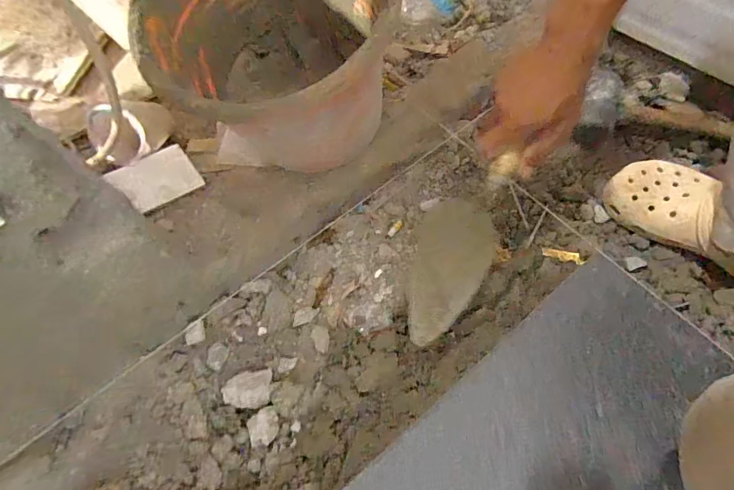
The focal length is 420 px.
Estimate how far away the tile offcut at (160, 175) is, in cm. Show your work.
Opposite edges: (104, 176), (205, 184)
Physical size ~ 13.1 cm
Size in pixels = sqrt((205 - 104)**2 + (184 - 176)**2) = 101 px
Depth = focal length * physical size / size in pixels = 420 * 13.1 / 101 = 54.5 cm
